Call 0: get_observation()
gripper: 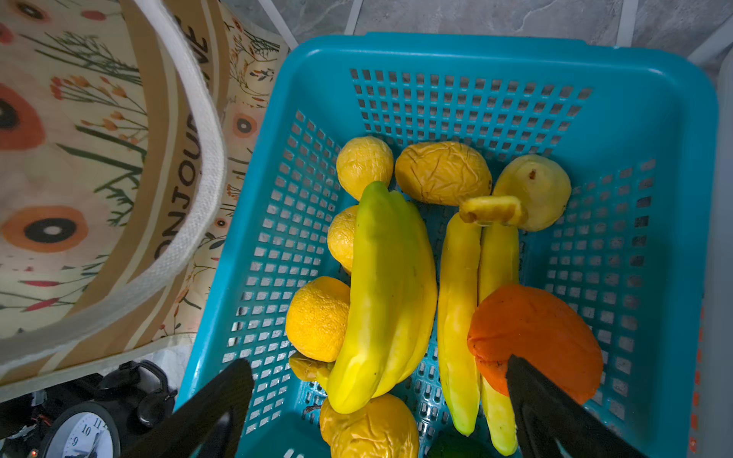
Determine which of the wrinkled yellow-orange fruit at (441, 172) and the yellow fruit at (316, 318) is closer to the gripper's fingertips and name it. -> The yellow fruit.
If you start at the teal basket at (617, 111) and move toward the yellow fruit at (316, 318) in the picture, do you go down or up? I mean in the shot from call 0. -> Down.
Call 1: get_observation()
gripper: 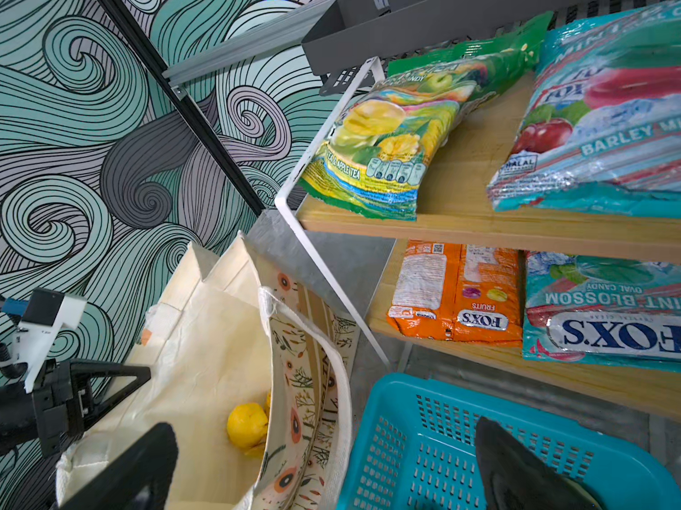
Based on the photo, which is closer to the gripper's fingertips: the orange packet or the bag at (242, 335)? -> The orange packet.
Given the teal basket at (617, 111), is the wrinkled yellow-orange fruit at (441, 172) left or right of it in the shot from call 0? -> Left.
